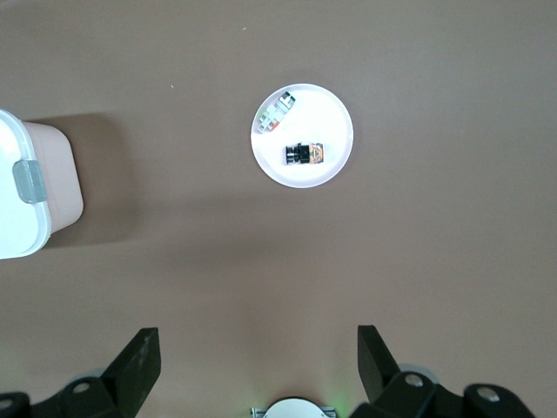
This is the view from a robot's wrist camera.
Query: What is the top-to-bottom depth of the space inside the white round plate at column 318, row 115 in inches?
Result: approximately 0.4 in
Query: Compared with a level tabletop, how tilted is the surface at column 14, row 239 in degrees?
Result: approximately 1°
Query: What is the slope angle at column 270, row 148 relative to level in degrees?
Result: approximately 5°
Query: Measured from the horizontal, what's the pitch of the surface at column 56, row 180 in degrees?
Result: approximately 79°
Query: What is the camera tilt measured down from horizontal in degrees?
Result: approximately 78°
